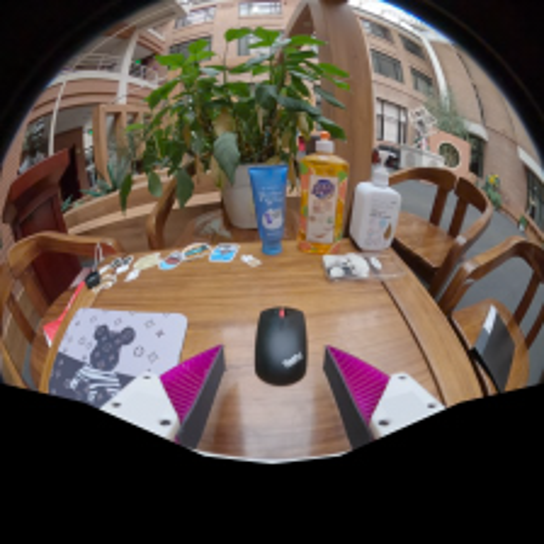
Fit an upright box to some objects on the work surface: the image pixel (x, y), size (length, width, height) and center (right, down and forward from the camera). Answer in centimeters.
- black computer mouse: [280, 353]; [8.7, 5.3, 2.6]; [0.9, 8.2, 22.2] cm

